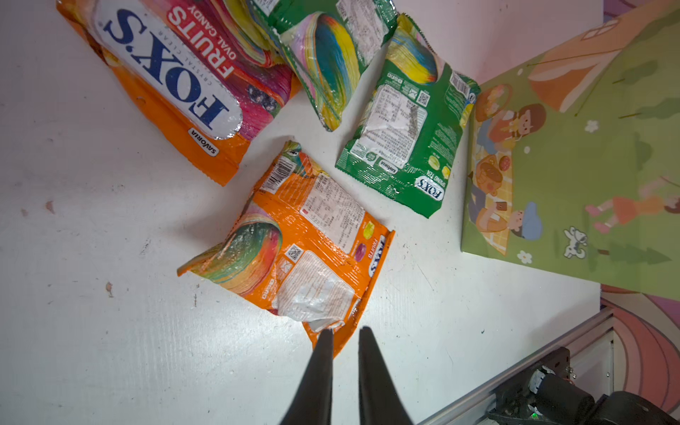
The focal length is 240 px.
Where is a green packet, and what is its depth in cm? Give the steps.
Position in the image: (397, 155)
Edge pixels: (384, 194), (441, 59)
Apparent span = sqrt((441 - 384)^2 + (194 - 59)^2) = 147 px
Physical span: about 15.5 cm
Depth = focal length * physical span / apparent span = 240 * 15.5 / 147 = 25.3 cm
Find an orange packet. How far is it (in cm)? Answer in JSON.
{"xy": [301, 254], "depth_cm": 20.2}
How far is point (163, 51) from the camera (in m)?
0.155
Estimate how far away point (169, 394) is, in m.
0.192
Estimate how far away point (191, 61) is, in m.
0.162
